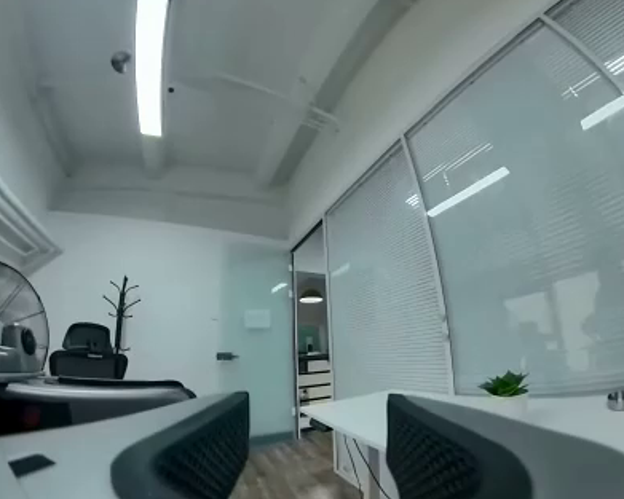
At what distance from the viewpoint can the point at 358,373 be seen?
146.0cm

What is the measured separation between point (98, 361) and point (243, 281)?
5.296ft

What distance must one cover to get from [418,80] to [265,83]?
4.617 feet

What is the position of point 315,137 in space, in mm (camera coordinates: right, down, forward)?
(34, -1300, 2709)

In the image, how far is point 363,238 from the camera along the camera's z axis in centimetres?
167.3

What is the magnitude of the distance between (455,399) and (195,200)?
9.913 feet

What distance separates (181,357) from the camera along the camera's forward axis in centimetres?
197.1

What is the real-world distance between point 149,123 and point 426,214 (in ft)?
6.782

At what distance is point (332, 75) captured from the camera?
204.5 cm

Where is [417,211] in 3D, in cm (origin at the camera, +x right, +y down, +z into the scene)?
(58.1, -22.1, 127.4)

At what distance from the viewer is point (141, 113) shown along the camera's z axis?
1501 mm

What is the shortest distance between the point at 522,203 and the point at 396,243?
718 millimetres

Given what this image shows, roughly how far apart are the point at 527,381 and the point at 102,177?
12.898 ft

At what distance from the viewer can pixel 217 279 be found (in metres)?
2.425

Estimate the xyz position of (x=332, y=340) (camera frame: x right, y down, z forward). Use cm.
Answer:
(16.3, 71.2, 179.0)

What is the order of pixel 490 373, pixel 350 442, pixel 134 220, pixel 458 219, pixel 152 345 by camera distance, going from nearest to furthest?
1. pixel 490 373
2. pixel 458 219
3. pixel 350 442
4. pixel 152 345
5. pixel 134 220

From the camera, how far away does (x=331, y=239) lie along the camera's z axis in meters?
2.069

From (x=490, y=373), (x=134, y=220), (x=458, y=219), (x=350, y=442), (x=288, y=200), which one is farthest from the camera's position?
(x=288, y=200)

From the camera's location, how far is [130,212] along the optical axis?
7.614ft

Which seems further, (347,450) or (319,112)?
(319,112)

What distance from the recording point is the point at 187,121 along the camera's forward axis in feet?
7.515

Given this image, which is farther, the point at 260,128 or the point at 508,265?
the point at 260,128

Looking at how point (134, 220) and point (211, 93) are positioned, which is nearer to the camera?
point (211, 93)
